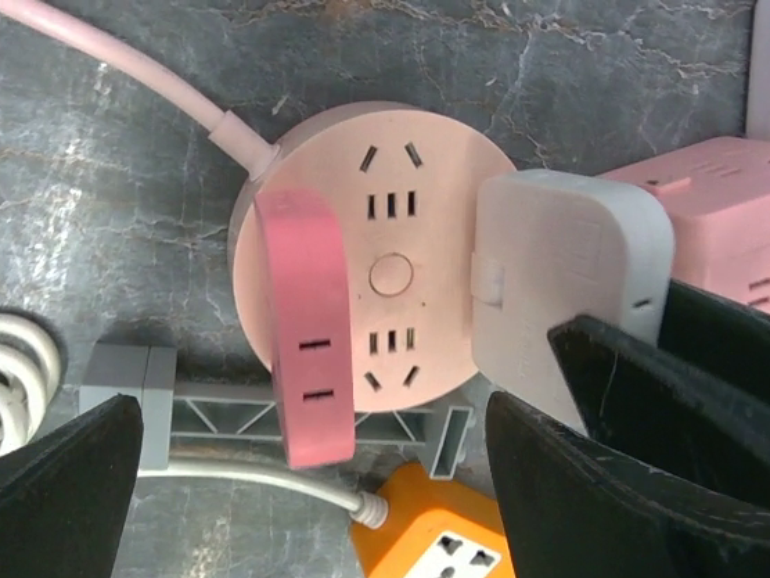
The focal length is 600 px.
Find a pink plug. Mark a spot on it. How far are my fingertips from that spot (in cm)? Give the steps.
Where the fingertips would meet: at (310, 410), depth ~ 14.9 cm
Pink plug: at (294, 214), depth ~ 13.2 cm
Ahead = object depth - fingertip depth = 13.2 - 14.9 = -1.7 cm
Right of the fingertips ~ -0.3 cm
Down from the fingertips ~ -4.5 cm
Distance = sqrt(ahead**2 + right**2 + down**2) = sqrt((-1.7)**2 + (-0.3)**2 + (-4.5)**2) = 4.8 cm
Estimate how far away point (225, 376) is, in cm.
22.7
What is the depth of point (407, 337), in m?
0.198
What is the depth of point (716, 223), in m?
0.168
